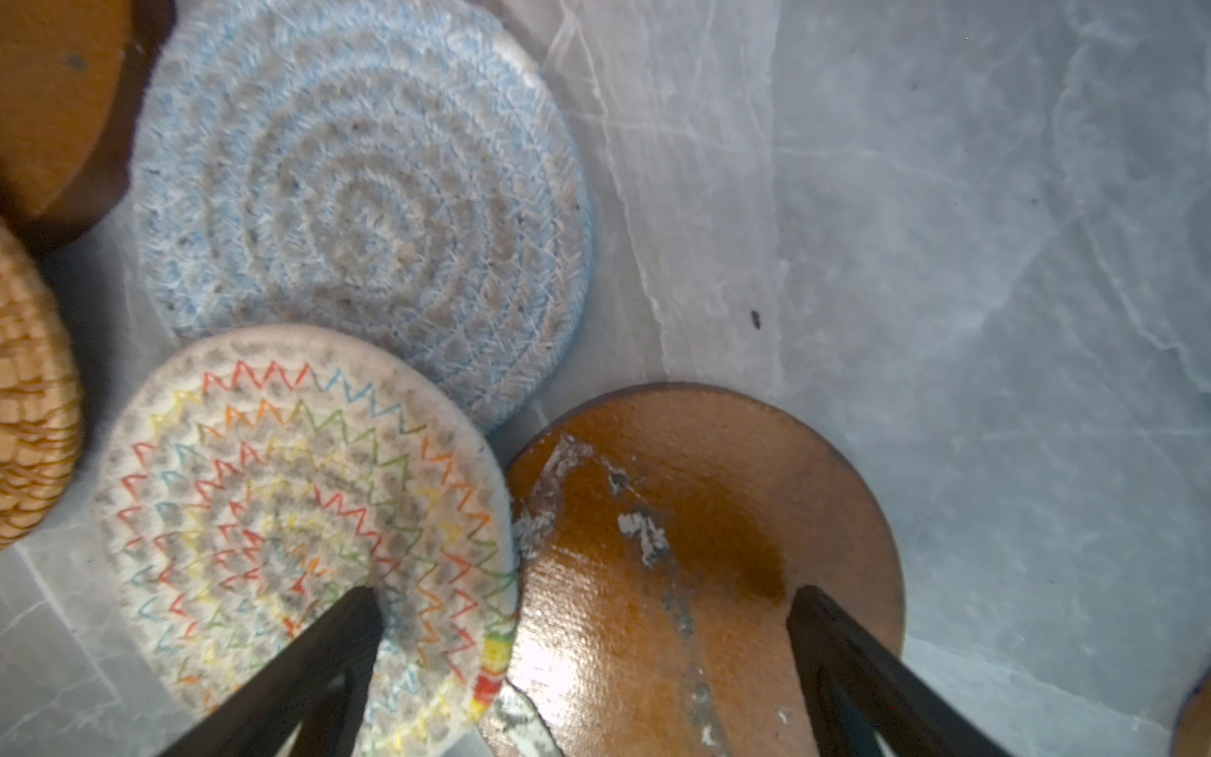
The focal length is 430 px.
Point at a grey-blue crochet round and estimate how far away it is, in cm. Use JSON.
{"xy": [359, 193], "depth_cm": 9.8}
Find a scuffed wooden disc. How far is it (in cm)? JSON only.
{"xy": [691, 506], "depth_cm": 10.1}
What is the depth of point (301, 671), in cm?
7.0
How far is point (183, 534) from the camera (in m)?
0.10
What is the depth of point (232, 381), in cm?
9.6
